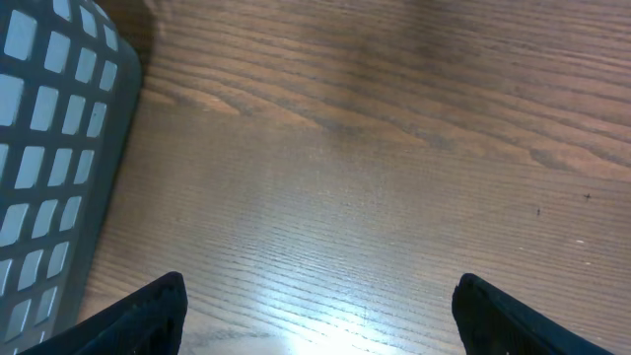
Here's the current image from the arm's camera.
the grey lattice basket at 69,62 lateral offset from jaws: 15.5 cm to the left.
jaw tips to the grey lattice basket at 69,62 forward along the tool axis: 13.9 cm.
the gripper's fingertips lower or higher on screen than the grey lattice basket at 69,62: Lower.
